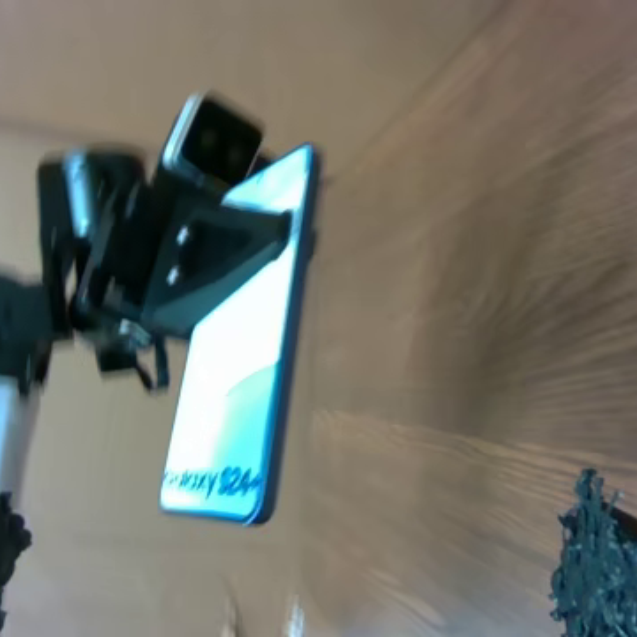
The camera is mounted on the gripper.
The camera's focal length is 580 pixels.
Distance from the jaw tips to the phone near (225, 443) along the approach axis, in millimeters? Roughly 112 millimeters
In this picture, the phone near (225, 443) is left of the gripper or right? Left
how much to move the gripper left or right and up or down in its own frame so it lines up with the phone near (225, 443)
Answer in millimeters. 27 millimeters left, 67 millimeters down
